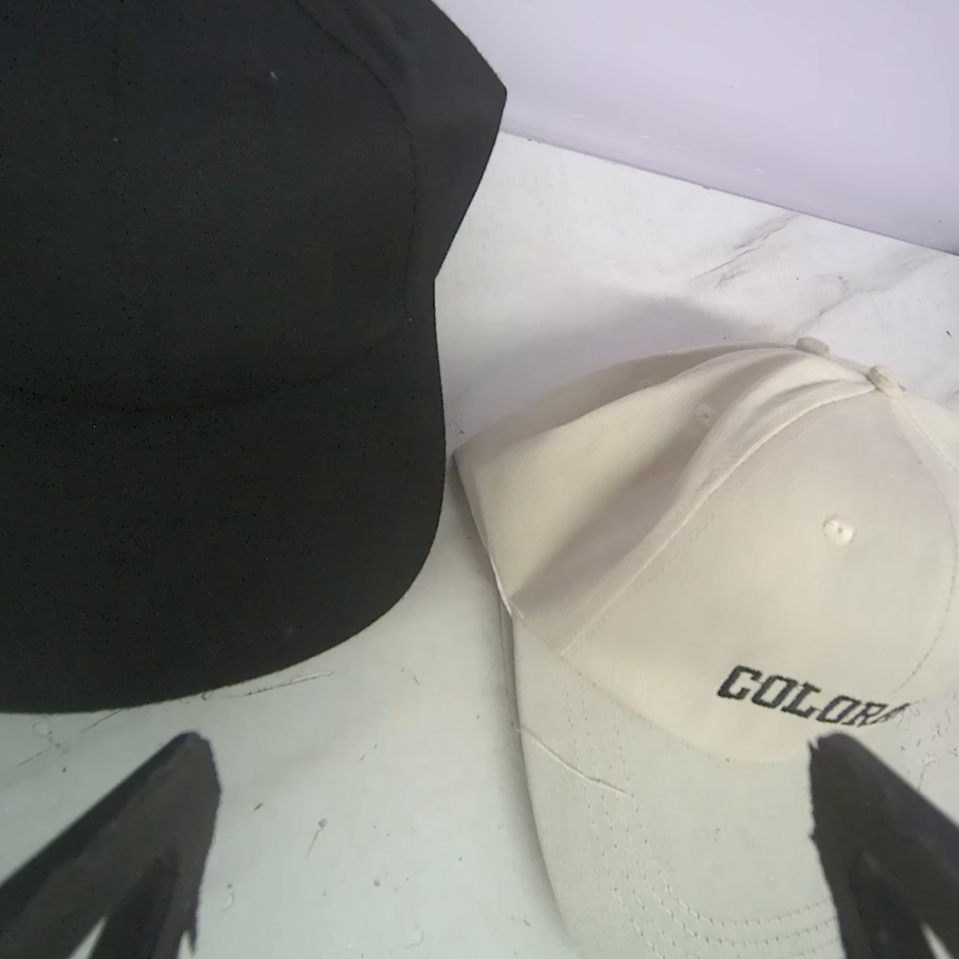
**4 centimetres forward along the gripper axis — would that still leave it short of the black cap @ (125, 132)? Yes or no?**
yes

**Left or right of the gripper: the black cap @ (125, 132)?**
Left, as far as I can tell.

